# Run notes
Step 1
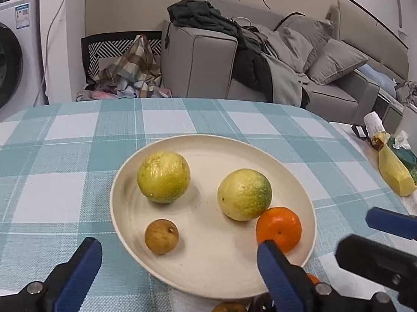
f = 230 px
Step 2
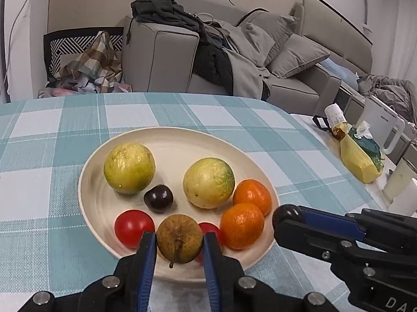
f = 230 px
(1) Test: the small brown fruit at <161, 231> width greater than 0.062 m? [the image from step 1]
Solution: Nope.
